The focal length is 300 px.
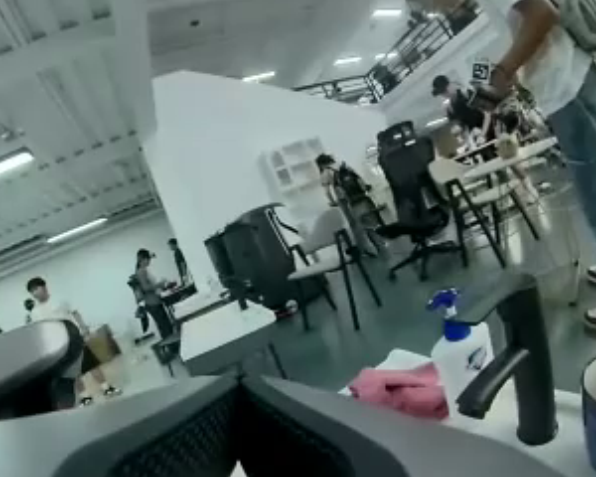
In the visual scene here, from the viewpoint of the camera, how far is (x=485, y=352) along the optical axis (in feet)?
1.058

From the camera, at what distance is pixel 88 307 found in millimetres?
3938

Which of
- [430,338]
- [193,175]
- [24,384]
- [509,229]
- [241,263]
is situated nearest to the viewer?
[24,384]

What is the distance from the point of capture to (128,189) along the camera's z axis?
421.8cm

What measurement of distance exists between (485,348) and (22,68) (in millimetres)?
2469

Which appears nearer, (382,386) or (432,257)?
(382,386)

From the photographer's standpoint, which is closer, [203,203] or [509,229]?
[509,229]

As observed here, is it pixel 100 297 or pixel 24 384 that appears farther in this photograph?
pixel 100 297

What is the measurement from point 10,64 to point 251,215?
2279mm

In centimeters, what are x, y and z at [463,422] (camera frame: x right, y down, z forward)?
(21.5, 22.7, 33.2)

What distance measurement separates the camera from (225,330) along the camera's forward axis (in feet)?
4.155

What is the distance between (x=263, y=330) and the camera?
3.801ft

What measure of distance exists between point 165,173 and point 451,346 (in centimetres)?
317.2

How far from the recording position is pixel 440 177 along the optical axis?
6.681ft

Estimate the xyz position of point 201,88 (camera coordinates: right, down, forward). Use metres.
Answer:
(-1.350, -2.206, 3.910)

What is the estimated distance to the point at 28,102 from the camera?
5.659 feet

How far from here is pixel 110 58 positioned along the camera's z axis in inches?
74.12

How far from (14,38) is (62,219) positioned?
324.0 cm

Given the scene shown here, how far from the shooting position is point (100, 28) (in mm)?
1454

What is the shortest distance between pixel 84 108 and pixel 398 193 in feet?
9.545

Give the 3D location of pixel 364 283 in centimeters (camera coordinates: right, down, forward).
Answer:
(61.9, 41.1, 278.4)

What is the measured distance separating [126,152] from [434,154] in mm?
3260

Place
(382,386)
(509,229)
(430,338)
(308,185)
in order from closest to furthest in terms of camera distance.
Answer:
(382,386) < (430,338) < (509,229) < (308,185)
